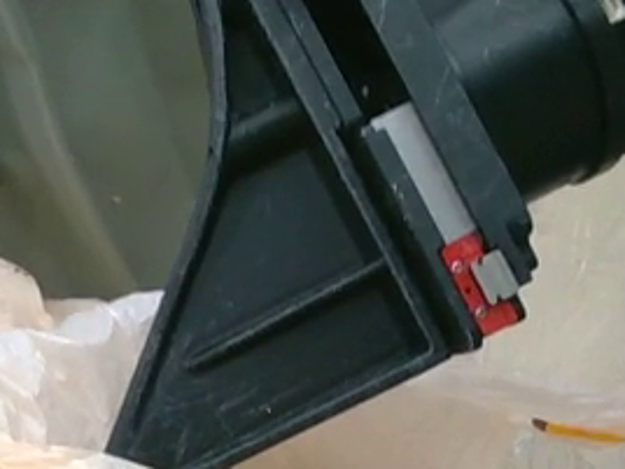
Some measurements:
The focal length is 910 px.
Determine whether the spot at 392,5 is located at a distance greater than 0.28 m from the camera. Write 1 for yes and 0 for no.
0
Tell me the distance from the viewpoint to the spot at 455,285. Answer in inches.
It's 7.1 in away.
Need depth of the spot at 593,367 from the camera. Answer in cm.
56.6 cm from the camera.
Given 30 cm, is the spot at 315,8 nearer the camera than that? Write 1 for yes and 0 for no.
1
